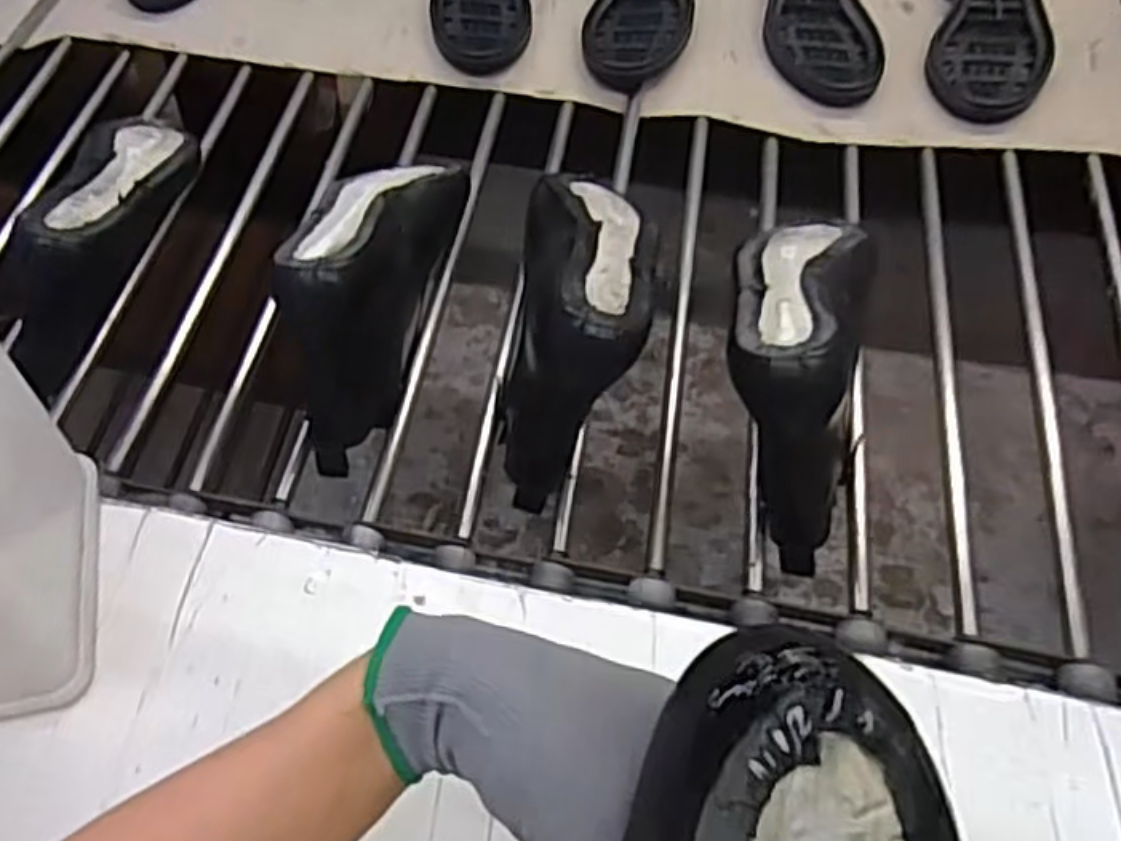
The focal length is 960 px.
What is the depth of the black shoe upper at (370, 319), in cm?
62.8
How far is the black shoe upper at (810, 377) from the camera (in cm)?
58.2
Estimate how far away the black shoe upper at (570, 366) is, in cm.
60.4
